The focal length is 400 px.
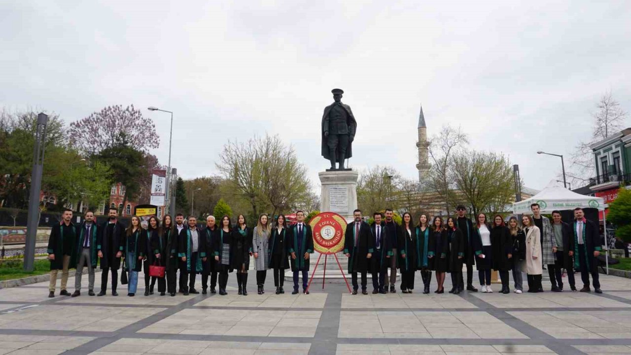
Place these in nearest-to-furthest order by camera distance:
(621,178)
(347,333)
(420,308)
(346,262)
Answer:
1. (347,333)
2. (420,308)
3. (346,262)
4. (621,178)

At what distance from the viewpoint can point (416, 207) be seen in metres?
44.5

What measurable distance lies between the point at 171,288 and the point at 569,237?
31.3ft

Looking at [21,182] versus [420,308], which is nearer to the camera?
[420,308]

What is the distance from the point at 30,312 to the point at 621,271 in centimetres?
1569

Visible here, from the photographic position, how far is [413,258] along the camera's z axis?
9406 millimetres

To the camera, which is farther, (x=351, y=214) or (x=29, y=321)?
(x=351, y=214)

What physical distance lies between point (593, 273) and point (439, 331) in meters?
5.65

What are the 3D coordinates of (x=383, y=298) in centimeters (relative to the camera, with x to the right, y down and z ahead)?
(150, 266, 873)

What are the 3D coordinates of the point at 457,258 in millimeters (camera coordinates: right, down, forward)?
(3261, 1866, 9133)

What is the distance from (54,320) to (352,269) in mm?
5855

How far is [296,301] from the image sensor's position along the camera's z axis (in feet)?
27.4

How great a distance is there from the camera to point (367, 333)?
5.60m

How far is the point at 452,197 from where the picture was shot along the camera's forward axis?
34969 mm

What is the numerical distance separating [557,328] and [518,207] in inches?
421

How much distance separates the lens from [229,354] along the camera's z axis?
4652 millimetres

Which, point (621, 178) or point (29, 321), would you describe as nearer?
point (29, 321)

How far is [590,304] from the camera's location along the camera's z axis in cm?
760

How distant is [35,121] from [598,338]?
151ft

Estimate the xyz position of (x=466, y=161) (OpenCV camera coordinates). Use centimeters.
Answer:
(1302, -138, 3422)

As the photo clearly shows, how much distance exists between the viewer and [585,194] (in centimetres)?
4278

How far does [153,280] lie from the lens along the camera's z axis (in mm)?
9445

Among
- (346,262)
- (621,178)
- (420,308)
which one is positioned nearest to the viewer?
(420,308)
